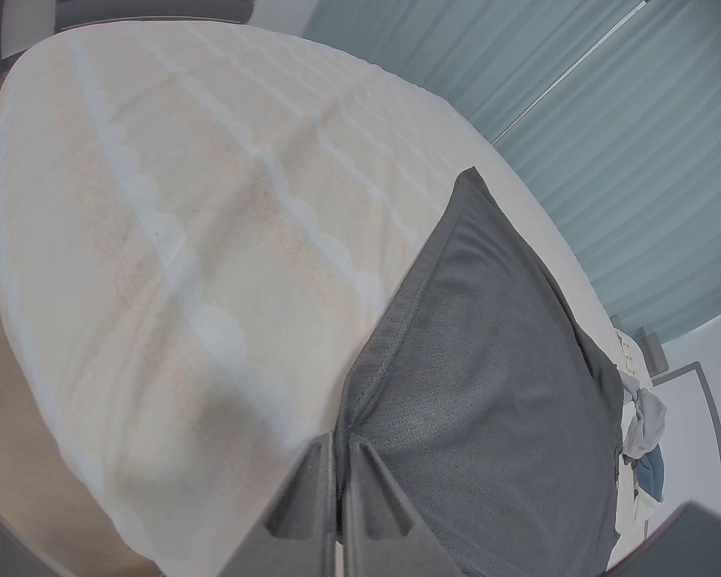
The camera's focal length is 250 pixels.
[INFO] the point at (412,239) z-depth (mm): 195
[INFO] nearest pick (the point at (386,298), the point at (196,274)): point at (196,274)
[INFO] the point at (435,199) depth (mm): 263
